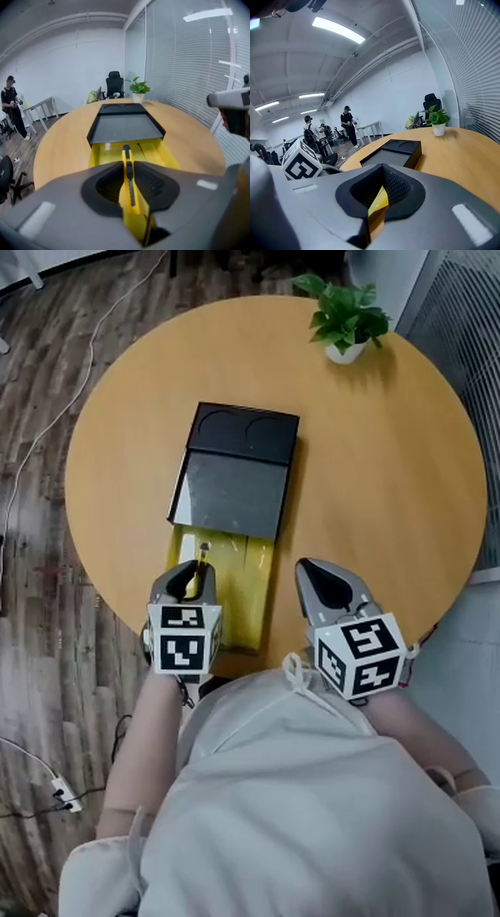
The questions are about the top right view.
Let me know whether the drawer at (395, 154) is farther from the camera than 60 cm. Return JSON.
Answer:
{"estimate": false}
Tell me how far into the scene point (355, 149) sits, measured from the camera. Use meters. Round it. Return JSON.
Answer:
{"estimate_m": 2.69}
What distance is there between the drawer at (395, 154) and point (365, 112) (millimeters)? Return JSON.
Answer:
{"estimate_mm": 3305}
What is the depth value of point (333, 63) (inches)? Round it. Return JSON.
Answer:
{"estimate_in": 99}
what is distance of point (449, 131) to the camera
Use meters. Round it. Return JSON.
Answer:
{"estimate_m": 0.42}
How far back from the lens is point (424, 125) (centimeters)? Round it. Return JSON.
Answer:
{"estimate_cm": 153}
